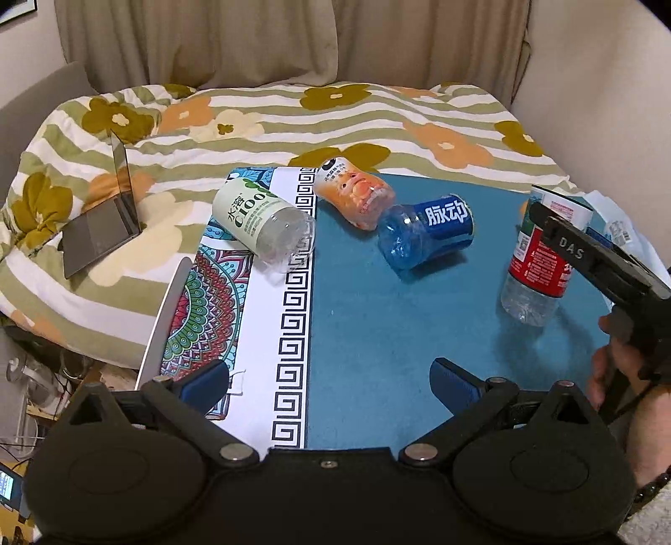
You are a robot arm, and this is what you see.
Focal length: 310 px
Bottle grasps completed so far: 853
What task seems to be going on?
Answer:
Picking up or sorting plastic bottles
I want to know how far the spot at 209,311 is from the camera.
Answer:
283 mm
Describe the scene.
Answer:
Several plastic bottles lie on a blue surface with a patterned strip along its left side, next to a bed with a striped, flowered quilt. A dark open laptop rests on the bed. Black gripper jaws fill the bottom of the view, and a hand at the right holds another black device near a bottle with a red label.
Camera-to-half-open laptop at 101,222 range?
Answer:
627 mm
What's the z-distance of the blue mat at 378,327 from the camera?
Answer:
281 mm
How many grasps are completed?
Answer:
So far, 853 bottle grasps have been completed.
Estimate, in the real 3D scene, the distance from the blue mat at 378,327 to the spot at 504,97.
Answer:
1526 mm
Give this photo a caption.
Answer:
Gripper over bottles beside a bed
